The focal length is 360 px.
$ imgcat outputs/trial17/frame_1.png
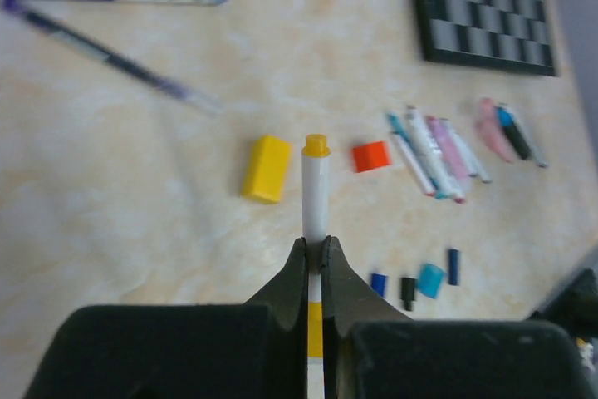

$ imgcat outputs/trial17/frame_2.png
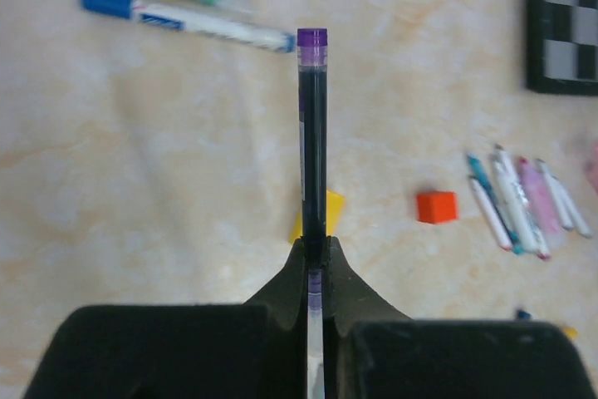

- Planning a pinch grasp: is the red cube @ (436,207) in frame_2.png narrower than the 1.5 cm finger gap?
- Nope
